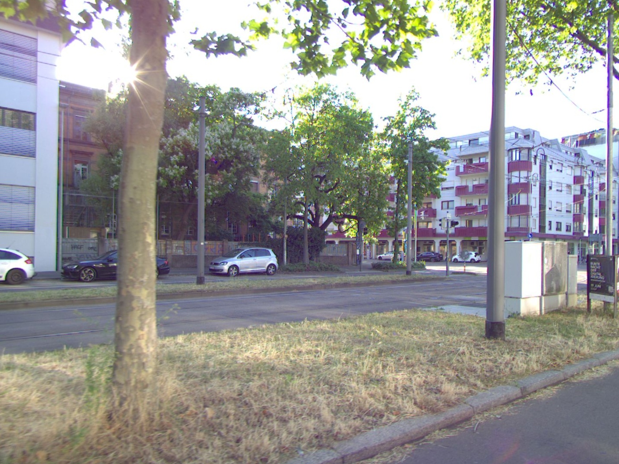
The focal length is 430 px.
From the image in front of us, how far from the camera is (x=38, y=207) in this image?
22022mm

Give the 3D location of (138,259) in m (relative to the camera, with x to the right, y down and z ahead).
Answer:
(-1.16, 0.18, 2.88)

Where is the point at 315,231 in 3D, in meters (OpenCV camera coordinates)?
(0.46, 0.00, 33.81)

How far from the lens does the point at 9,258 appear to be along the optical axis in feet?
55.2

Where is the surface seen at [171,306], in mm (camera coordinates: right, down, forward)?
(-3395, 1757, 10401)

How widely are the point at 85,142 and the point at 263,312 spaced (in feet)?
126

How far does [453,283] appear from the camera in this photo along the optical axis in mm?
17814

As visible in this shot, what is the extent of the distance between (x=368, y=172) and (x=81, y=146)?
91.6 feet

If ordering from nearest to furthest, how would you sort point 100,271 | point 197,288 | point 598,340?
point 598,340 < point 197,288 < point 100,271

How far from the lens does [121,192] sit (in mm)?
2816

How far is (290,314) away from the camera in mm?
9551

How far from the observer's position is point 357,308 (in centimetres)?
1044

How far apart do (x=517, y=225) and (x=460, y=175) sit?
10.7m

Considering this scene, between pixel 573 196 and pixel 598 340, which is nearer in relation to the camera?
pixel 598 340

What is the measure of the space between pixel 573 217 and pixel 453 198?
20229 mm

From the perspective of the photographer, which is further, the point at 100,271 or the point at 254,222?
the point at 254,222

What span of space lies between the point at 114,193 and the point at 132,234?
0.28 m

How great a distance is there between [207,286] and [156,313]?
421 cm

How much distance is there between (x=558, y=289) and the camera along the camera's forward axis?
9.74 metres

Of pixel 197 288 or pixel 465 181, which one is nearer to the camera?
pixel 197 288

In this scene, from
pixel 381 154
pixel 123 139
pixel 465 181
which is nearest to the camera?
pixel 123 139

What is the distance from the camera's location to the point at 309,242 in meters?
33.8

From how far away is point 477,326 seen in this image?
7.13 meters
